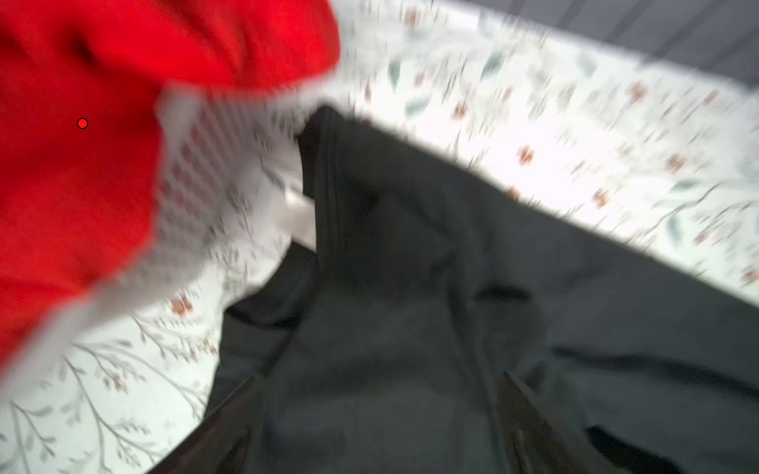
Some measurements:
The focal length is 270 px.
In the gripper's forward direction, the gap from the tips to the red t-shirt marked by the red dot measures 23 mm.
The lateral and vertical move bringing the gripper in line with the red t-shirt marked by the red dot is 86 mm to the left and 81 mm up.
